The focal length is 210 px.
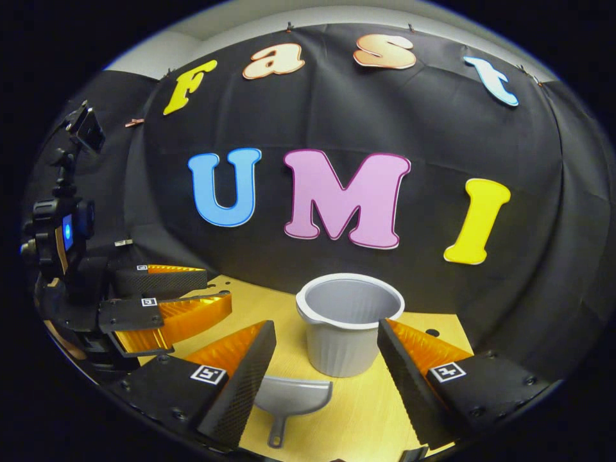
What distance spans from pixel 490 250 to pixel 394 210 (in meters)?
0.369

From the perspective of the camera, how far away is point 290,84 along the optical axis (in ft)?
1.538

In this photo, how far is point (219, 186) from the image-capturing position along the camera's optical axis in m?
0.653

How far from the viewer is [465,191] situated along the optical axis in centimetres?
44.5

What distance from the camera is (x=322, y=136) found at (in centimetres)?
50.8

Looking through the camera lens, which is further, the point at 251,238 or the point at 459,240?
the point at 251,238

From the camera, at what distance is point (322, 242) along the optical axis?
0.624m

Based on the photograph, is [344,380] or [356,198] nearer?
[344,380]

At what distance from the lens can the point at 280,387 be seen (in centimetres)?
35.1

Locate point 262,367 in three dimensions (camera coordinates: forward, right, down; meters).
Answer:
(0.101, -0.031, 0.098)

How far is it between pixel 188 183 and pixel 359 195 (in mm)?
636

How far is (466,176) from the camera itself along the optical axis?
0.429m

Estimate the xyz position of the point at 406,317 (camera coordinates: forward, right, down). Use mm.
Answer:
(610, 347, 350)

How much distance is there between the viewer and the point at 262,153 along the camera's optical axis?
57.2 centimetres

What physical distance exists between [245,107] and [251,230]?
471 mm

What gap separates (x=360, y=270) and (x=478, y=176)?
0.497 meters

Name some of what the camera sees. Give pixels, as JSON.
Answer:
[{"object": "dustpan", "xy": [290, 398]}]
